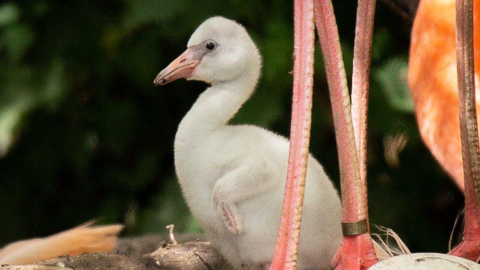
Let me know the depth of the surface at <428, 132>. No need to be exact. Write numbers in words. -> Six hundred forty-three millimetres.
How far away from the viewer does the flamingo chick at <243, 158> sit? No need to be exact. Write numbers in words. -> Five hundred ninety-three millimetres.
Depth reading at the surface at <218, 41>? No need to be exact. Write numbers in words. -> Six hundred twenty-nine millimetres.
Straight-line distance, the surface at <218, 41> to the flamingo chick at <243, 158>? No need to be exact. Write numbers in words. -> Eighty-one millimetres.
